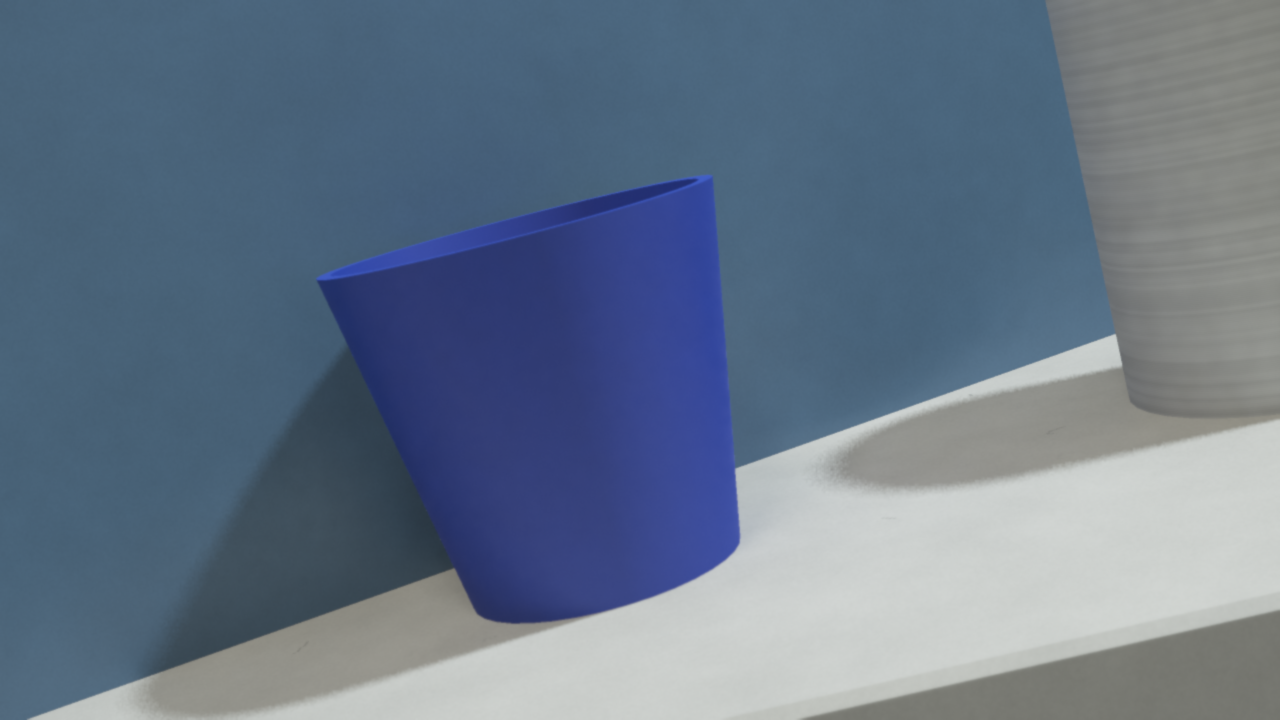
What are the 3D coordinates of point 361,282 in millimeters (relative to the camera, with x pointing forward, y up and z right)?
(305, 15, -54)

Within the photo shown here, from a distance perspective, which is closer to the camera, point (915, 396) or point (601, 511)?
point (601, 511)

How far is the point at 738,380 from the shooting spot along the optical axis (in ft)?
1.337

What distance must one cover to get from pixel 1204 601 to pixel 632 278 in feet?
0.390

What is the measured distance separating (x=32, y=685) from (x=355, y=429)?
0.295 feet

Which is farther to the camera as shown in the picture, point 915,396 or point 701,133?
point 915,396

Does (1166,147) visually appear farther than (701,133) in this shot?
No

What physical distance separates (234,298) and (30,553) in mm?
71

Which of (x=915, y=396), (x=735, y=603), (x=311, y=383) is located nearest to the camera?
(x=735, y=603)

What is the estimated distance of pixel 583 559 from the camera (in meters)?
0.313

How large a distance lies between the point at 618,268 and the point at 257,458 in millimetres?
112

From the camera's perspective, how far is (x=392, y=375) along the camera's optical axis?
0.312m

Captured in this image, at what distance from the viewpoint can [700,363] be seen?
12.54 inches

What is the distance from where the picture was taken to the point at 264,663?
34.2 centimetres

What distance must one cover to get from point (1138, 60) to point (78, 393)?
23.9cm

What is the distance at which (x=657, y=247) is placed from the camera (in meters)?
0.305

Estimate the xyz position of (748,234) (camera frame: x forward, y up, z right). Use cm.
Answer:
(40.7, 3.2, 2.8)

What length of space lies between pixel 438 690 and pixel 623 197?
0.127m

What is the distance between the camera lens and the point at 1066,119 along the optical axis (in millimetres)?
442

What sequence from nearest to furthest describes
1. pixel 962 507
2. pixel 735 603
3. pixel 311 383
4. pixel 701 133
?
1. pixel 735 603
2. pixel 962 507
3. pixel 311 383
4. pixel 701 133

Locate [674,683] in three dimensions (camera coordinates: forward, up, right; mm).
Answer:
(267, -55, 6)

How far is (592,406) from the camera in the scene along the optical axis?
0.998 feet

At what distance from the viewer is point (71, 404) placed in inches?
13.63
